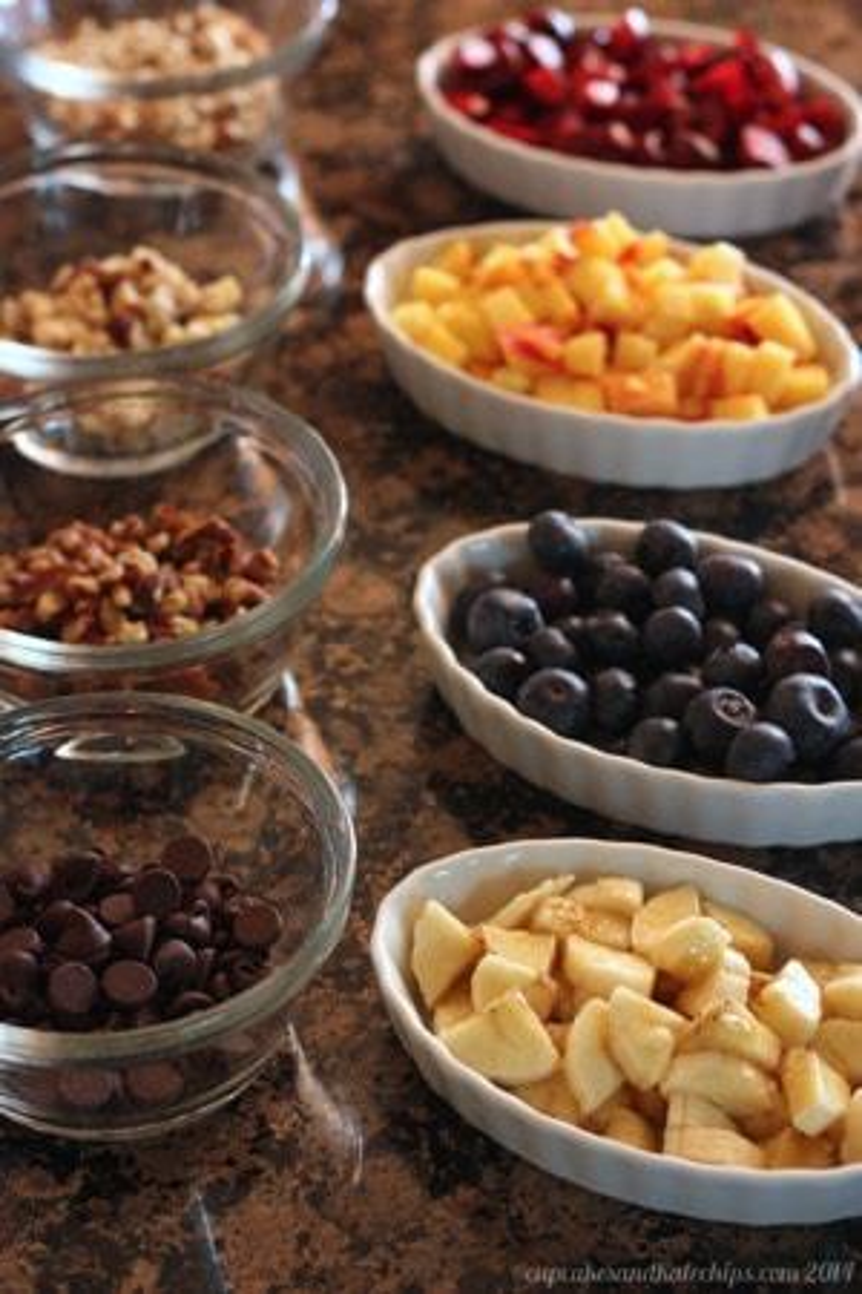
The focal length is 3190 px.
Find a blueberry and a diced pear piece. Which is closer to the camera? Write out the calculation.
Blueberry: pixel (808, 714), depth ≈ 67.2 cm
Diced pear piece: pixel (590, 1056), depth ≈ 60.4 cm
Depths: 60.4 < 67.2
Closer: diced pear piece
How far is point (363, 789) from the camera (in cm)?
69.7
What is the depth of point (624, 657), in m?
0.70
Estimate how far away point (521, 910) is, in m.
0.64
